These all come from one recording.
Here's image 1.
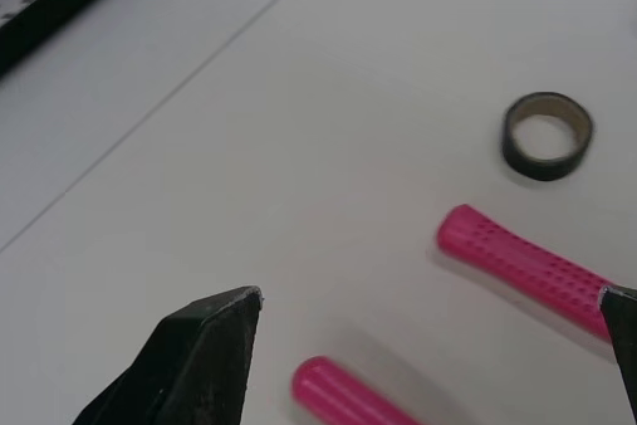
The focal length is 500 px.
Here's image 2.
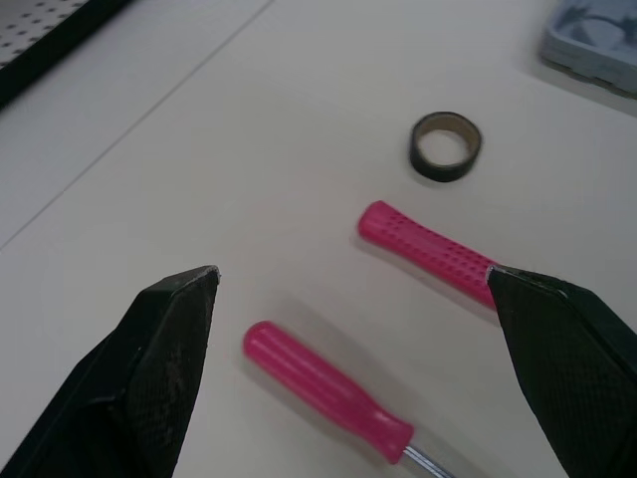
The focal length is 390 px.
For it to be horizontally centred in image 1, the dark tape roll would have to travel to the left.
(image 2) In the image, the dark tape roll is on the right.
